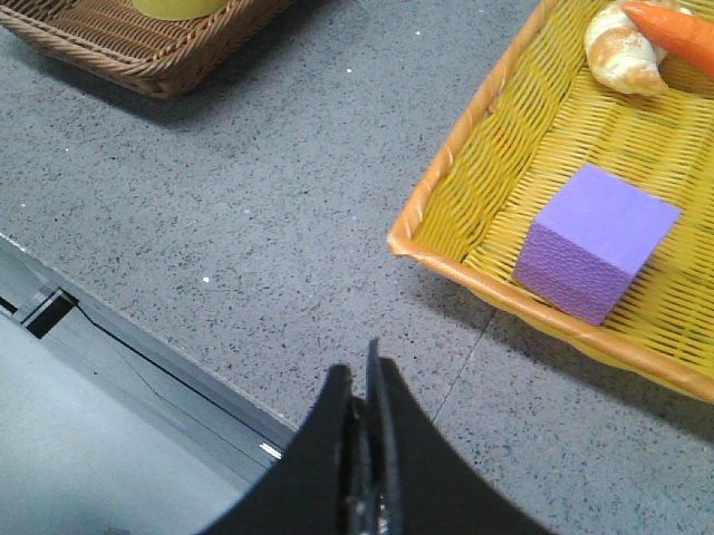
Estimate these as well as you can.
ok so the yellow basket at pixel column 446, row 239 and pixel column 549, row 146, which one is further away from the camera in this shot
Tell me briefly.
Pixel column 549, row 146 is the more distant one.
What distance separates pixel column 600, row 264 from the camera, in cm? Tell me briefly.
29.4 cm or so.
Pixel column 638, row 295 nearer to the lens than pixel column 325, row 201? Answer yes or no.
yes
